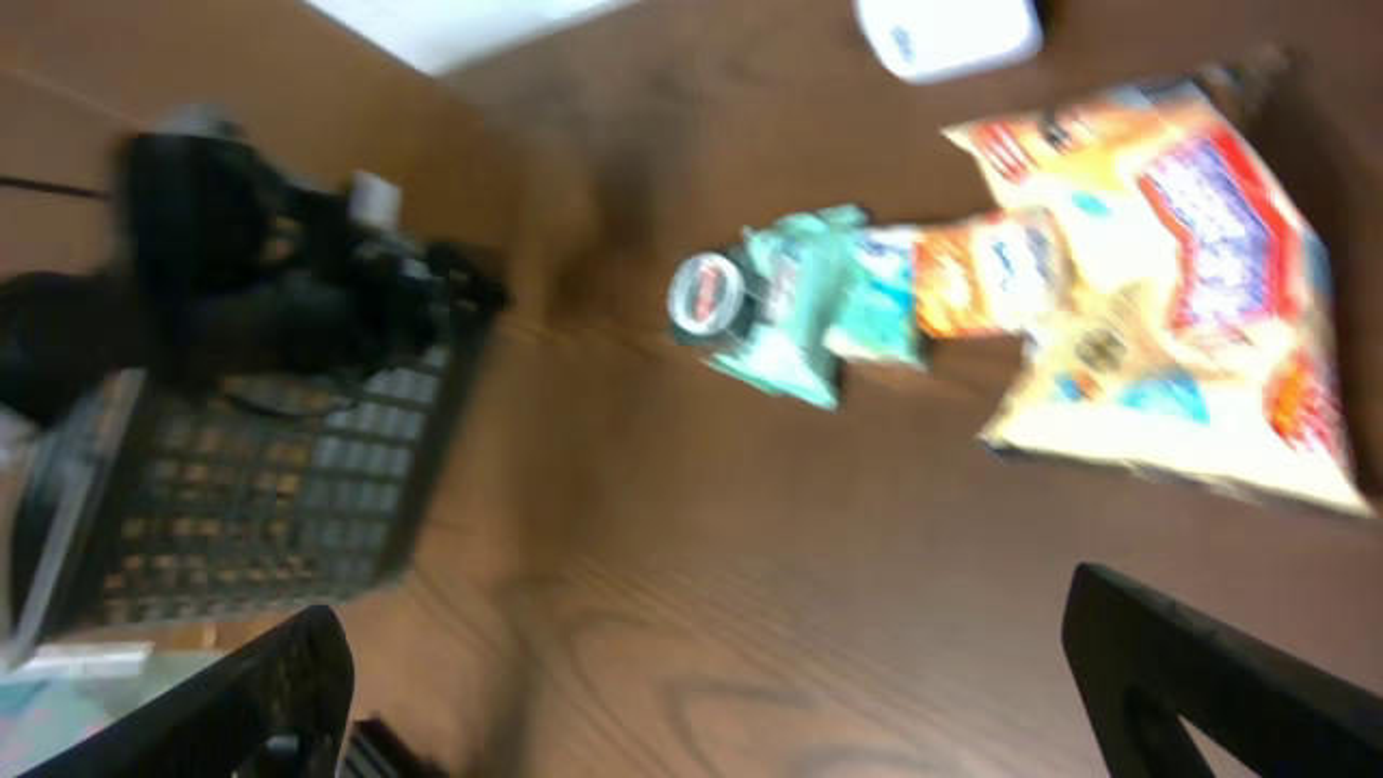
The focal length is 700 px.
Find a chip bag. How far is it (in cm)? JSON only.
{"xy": [1178, 377], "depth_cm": 25.6}
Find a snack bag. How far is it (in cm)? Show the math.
Location: (990, 258)
Edge pixels: (917, 282), (1063, 266)
Size in pixels = √((1063 - 917)² + (282 - 266)²) = 147 px
Real size ≈ 7.0 cm
Depth = focal length · real size / size in pixels = 700 · 7.0 / 147 = 33.3 cm
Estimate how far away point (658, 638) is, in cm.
46.9
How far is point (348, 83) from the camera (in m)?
0.950
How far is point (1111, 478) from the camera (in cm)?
32.0
